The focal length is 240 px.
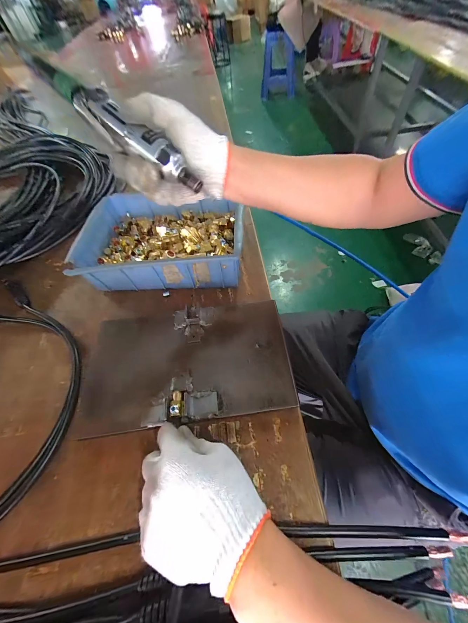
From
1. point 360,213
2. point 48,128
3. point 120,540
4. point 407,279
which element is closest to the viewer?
point 120,540

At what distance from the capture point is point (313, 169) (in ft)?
1.125

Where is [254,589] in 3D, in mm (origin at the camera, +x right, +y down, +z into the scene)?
(15, 204, 177)

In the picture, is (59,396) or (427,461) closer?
(427,461)

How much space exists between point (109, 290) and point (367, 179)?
1.530 feet

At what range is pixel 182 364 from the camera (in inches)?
13.92

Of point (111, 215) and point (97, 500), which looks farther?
point (111, 215)

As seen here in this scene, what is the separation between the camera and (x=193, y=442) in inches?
10.35

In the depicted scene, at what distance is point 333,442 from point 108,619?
338 millimetres

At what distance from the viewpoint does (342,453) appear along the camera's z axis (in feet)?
1.265

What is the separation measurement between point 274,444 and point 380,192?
1.203ft

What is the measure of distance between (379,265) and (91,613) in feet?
5.642

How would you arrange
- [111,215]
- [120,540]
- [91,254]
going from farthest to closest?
[111,215], [91,254], [120,540]

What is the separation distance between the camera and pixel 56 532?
273 mm

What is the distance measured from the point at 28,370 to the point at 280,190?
18.97 inches

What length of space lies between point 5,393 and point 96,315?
173mm

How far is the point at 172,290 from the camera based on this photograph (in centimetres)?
44.7

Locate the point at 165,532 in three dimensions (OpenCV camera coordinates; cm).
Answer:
(-5.6, 18.3, 20.0)

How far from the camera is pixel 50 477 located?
30.3 cm

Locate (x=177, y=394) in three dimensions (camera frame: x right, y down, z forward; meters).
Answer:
(-0.074, 0.108, 0.316)

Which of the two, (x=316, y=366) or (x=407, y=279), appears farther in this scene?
(x=407, y=279)

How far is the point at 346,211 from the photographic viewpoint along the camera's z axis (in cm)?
35.6

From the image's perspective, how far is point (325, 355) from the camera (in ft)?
1.710
